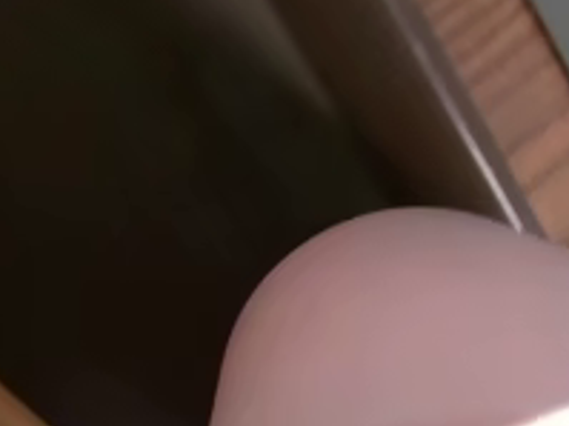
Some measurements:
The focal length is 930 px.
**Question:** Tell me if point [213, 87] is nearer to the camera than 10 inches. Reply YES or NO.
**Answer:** YES.

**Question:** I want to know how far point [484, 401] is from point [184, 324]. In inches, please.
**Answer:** 3.1 inches.

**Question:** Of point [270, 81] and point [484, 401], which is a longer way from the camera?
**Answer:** Point [270, 81].

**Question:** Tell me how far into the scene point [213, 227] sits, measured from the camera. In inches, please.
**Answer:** 5.8 inches.

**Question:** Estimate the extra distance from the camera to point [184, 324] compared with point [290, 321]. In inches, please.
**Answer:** 1.2 inches.

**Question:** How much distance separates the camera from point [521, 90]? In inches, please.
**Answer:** 7.0 inches.

